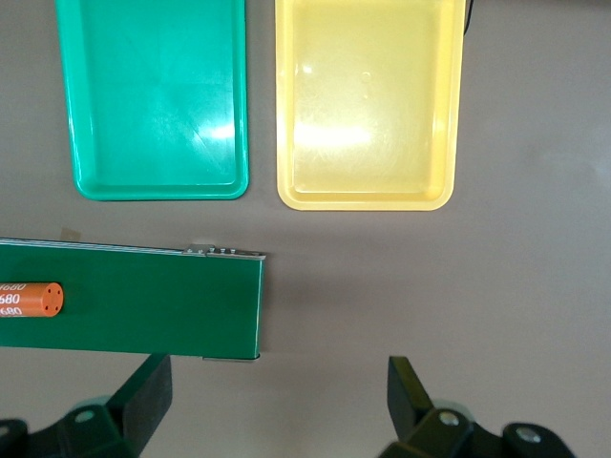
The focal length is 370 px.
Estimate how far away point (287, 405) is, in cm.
62.4
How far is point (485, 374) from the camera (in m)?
0.63
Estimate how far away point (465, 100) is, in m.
0.56
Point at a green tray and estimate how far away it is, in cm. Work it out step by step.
Position in the image: (156, 67)
Edge pixels: (67, 100), (245, 98)
Span in the image = √((245 - 67)² + (100 - 98)²) = 178 px
Real span ≈ 25.0 cm
Distance = focal length · real span / span in the image = 370 · 25.0 / 178 = 52.0 cm
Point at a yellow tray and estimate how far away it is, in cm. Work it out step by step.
Position in the image: (368, 69)
Edge pixels: (277, 105), (457, 105)
Span in the image = 457 - 277 = 180 px
Real span ≈ 26.5 cm
Distance = focal length · real span / span in the image = 370 · 26.5 / 180 = 54.5 cm
